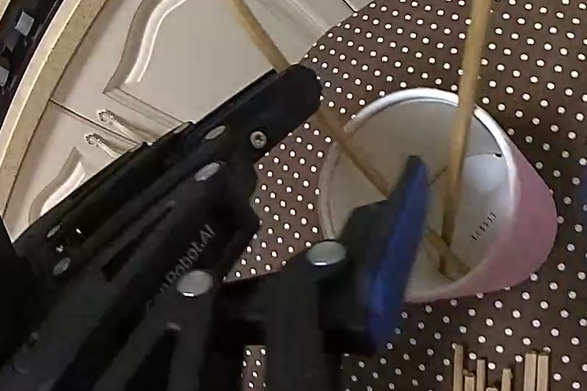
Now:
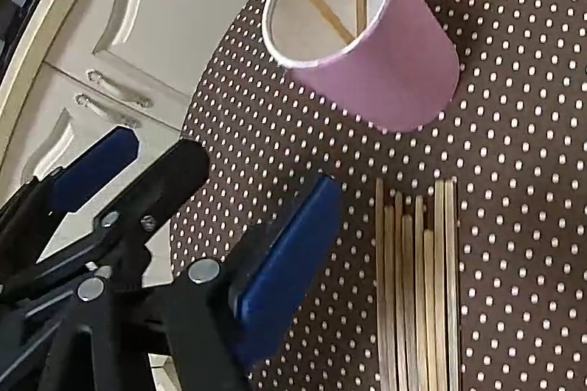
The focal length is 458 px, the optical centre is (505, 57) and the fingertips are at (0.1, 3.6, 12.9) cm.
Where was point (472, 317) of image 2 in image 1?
out of view
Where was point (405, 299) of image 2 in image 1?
out of view
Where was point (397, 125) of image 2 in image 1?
[480, 285]
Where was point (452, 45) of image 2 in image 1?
[548, 192]
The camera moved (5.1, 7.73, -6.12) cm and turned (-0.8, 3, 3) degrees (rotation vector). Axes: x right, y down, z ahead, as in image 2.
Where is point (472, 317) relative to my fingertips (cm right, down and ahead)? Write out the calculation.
Same point in image 1: out of view, so can't triangulate
Depth ≈ 23.4 cm
Right of the camera ≈ -1.9 cm
Down from the camera ≈ 15.1 cm
Offset = (right, down, depth) − fingertips = (-1.9, 15.1, 23.4) − (0.1, 3.6, 12.9) = (-2.0, 11.5, 10.5) cm
Would closing now pinch that exact spot? no
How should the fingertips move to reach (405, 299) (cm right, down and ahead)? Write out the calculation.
Same point in image 1: out of view, so can't triangulate
Depth ≈ 24.1 cm
Right of the camera ≈ -6.0 cm
Down from the camera ≈ 14.4 cm
Offset = (right, down, depth) − fingertips = (-6.0, 14.4, 24.1) − (0.1, 3.6, 12.9) = (-6.1, 10.8, 11.2) cm
Would closing now pinch that exact spot? no
